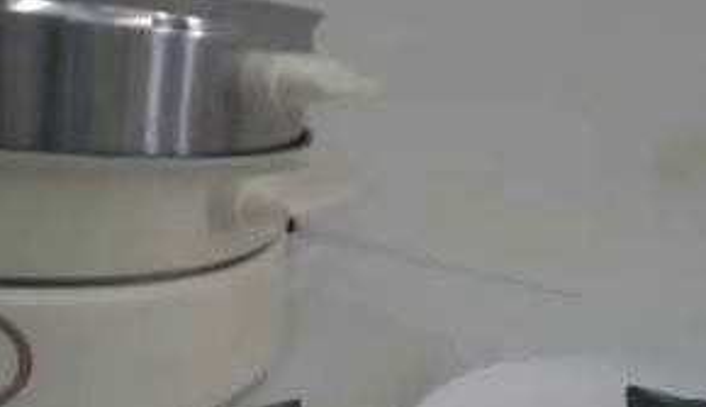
Find the depth of pixel (471,32). Answer in inches.
=> 28.7
Work out how far pixel (441,400) is from the camera's viewpoint. Answer in inches.
=> 17.6
How far away from the viewer does pixel (32,361) sit (inches)?
=> 14.6
Please verify whether the lens is less than 39 inches from pixel (570,371). Answer yes or no.
=> Yes.
So how far away from us is pixel (614,259) in this picture (inches)?
=> 28.3
i need the depth for pixel (427,52)
Answer in inches.
=> 29.3
What's the depth of pixel (519,191) in this frame (inches)?
=> 28.9
